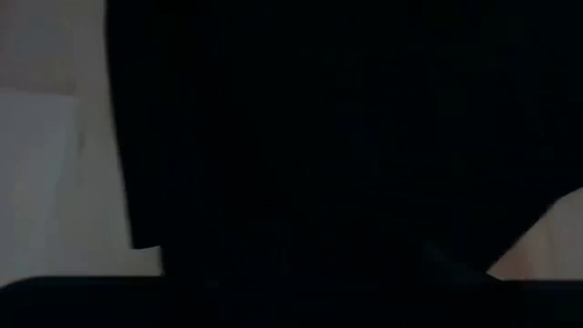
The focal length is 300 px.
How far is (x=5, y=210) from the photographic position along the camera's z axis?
0.373 ft

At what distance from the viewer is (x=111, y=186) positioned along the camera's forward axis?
4.91 inches

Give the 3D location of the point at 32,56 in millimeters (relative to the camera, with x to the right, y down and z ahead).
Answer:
(-114, -48, 128)

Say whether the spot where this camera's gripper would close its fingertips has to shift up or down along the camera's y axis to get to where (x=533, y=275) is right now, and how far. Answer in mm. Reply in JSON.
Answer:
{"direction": "down", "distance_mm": 44}

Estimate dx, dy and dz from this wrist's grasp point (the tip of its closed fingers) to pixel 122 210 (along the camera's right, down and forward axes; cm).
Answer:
(-8.2, 0.0, 1.5)

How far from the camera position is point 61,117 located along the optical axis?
126 mm

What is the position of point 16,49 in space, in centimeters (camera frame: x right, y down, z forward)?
(-12.0, -5.1, 12.8)

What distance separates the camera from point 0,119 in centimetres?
12.0

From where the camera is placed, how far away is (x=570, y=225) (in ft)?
0.59

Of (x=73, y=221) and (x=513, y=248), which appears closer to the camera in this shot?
(x=73, y=221)

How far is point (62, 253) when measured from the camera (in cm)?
11.5

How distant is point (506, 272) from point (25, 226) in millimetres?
230

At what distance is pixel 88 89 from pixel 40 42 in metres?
0.03

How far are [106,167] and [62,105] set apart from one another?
0.03 meters

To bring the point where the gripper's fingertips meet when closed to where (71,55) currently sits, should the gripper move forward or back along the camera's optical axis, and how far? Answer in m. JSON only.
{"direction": "forward", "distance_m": 0.024}

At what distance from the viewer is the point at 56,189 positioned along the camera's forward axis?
0.12 m

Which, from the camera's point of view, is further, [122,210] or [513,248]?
[513,248]

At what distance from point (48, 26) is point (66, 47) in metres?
0.01

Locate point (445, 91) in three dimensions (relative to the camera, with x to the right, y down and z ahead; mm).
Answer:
(89, -43, 168)

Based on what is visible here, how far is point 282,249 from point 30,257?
0.10m

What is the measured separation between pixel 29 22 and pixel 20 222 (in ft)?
0.29

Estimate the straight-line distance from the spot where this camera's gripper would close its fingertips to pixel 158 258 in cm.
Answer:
6.9

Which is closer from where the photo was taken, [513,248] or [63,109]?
[63,109]

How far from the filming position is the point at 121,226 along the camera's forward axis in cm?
12.2

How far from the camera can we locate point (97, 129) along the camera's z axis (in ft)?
0.42
